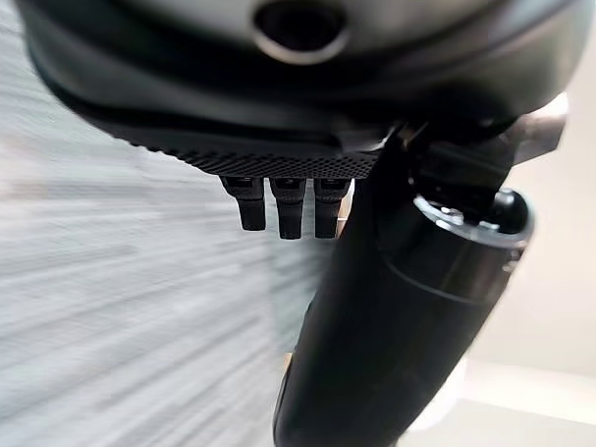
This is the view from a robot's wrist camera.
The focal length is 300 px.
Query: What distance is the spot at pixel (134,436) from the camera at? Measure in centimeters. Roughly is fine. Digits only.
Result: 76
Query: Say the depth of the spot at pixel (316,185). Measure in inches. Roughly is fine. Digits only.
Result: 5
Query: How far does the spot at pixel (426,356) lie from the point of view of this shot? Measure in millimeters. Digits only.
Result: 59
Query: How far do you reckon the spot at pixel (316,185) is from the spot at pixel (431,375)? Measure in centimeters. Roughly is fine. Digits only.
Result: 9
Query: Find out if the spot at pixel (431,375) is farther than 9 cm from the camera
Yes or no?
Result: No
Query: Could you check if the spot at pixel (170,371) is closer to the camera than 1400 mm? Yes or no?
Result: Yes
